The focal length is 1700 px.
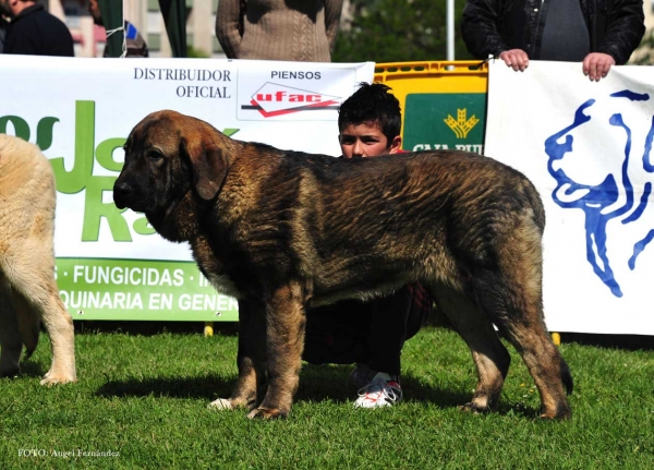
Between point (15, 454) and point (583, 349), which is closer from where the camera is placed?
point (15, 454)

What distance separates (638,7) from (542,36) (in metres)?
0.75

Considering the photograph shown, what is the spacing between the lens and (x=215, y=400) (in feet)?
29.4

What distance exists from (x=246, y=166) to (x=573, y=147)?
16.4 ft

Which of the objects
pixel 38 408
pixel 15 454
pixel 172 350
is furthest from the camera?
pixel 172 350

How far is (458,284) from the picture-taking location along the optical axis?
8400 millimetres

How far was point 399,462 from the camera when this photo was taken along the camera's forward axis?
7.22 meters

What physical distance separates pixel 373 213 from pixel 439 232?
1.12 ft

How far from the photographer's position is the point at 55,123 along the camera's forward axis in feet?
42.4

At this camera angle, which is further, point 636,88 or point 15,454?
point 636,88

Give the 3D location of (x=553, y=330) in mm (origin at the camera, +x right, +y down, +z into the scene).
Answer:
(1722, 730, 12955)

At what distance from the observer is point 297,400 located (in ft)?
30.6

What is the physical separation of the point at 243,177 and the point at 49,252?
222 centimetres

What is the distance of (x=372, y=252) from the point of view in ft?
27.7

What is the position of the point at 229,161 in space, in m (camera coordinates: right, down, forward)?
(-0.47, -0.35, 8.24)

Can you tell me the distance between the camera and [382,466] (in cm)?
713

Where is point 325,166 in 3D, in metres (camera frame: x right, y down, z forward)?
(-0.01, -0.35, 8.55)

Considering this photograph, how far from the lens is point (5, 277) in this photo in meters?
10.00

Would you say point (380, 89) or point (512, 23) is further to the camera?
point (512, 23)

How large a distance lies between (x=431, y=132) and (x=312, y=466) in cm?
653

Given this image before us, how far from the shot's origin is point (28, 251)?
986 centimetres

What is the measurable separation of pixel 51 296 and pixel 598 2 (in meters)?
5.01

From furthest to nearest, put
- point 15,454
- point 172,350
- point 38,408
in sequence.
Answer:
point 172,350 > point 38,408 > point 15,454
